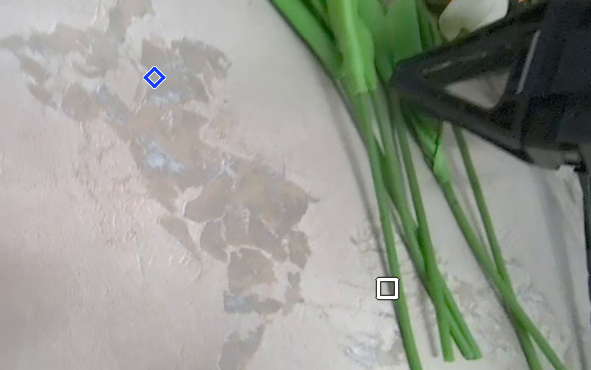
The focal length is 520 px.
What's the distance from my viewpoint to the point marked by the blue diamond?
about 260 millimetres
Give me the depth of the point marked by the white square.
about 312 millimetres
